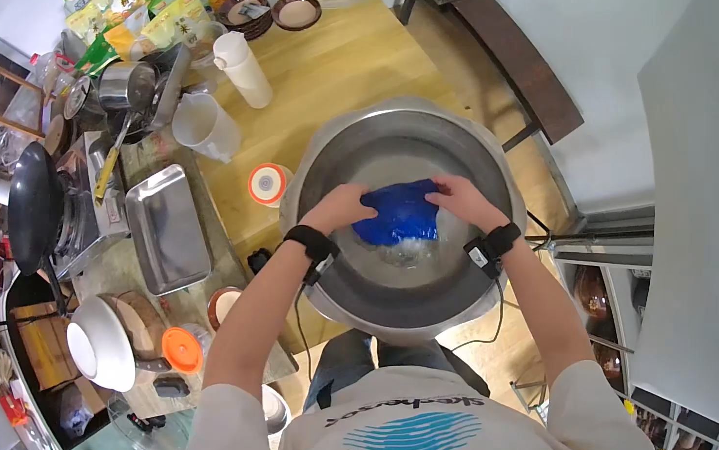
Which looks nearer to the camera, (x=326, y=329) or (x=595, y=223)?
(x=326, y=329)

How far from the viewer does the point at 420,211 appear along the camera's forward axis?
20.11 inches

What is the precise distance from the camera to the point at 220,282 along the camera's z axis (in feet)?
1.87

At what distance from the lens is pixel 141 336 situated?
50.3 cm

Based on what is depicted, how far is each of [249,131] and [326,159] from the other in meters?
0.22

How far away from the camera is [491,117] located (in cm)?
129.9

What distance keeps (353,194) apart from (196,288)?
0.41m

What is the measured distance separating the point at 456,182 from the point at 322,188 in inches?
9.84

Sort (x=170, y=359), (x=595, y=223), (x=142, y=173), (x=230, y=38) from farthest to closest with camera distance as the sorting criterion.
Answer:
(x=595, y=223) > (x=142, y=173) > (x=170, y=359) > (x=230, y=38)

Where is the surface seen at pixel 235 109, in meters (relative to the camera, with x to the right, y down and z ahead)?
(-0.296, -0.268, 0.631)

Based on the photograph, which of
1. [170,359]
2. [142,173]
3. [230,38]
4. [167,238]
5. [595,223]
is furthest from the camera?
[595,223]

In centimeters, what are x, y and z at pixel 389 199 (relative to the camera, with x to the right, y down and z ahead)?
(4.8, -4.1, 48.1)

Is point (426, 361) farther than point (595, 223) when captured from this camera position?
No

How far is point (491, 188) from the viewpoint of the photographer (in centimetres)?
54.4

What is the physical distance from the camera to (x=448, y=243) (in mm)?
592

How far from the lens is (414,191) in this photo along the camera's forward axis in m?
0.47

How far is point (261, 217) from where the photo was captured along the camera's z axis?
0.61 m

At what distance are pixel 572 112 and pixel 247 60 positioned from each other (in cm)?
114.5

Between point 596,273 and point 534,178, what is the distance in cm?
57.5

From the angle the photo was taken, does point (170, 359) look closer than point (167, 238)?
Yes

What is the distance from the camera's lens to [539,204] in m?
1.31

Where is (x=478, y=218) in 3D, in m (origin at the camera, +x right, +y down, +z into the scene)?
(0.174, -0.007, 0.413)

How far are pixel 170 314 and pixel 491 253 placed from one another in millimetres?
674
